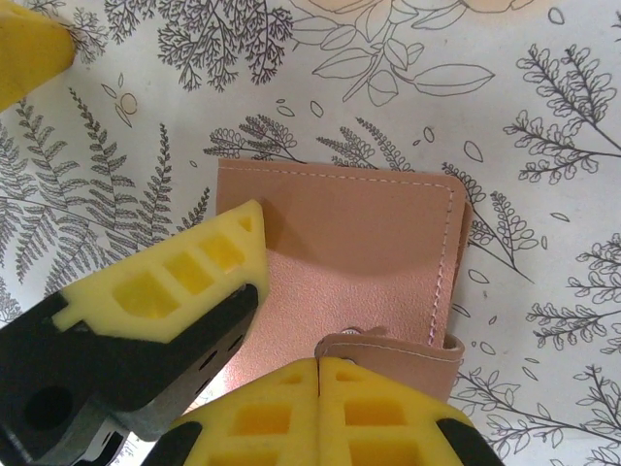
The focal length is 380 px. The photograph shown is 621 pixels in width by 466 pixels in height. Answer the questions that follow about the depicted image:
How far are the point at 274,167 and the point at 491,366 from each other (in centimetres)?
9.2

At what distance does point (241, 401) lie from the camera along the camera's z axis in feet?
0.23

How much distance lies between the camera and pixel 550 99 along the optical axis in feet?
0.32

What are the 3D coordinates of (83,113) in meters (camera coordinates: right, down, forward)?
(-0.089, -0.046, 0.145)

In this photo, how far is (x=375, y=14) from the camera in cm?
10.6

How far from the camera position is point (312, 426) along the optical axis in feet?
0.20

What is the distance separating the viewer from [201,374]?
8.1 cm

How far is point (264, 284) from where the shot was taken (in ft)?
0.30

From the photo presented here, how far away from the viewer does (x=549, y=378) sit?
113mm

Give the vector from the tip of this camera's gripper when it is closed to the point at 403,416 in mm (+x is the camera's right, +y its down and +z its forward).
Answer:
(15, -3, -26)

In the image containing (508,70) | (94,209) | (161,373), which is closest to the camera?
(161,373)

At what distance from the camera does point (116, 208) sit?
151 millimetres

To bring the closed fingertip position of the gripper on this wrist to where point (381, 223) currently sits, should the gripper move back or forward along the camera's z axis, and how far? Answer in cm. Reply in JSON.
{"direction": "forward", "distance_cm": 1.7}

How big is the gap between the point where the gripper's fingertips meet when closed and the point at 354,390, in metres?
0.02

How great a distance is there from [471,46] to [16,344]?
0.12 meters

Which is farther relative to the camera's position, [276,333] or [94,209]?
[94,209]

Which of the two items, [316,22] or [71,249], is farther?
[71,249]

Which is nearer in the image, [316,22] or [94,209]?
[316,22]

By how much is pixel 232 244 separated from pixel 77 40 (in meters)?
0.11

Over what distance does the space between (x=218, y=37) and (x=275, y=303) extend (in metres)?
0.09

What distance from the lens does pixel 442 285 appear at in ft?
0.35

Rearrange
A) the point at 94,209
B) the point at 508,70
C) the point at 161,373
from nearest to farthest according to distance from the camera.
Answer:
1. the point at 161,373
2. the point at 508,70
3. the point at 94,209

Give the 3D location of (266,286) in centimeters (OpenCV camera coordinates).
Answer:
(-1.2, 1.3, 9.3)

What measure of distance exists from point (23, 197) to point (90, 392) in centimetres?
14.6

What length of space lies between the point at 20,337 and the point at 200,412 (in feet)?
0.10

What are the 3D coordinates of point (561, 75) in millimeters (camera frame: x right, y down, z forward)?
(63, -40, 96)

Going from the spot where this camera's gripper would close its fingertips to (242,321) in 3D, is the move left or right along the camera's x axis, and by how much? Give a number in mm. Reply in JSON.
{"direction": "left", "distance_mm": 17}
